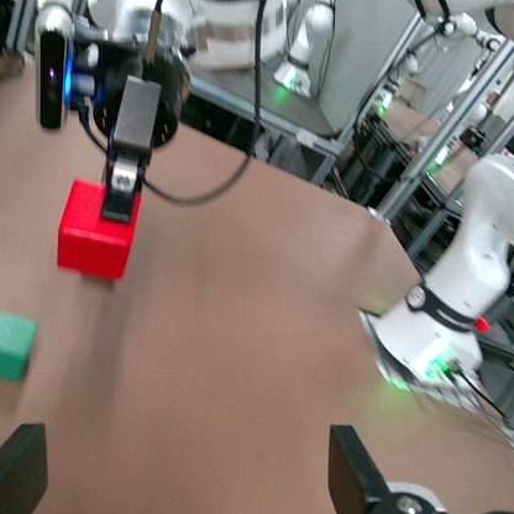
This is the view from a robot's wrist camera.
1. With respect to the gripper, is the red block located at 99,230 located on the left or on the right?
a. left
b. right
a
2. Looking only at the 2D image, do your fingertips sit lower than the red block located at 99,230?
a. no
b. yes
b
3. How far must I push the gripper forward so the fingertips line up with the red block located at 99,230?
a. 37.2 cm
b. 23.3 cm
b
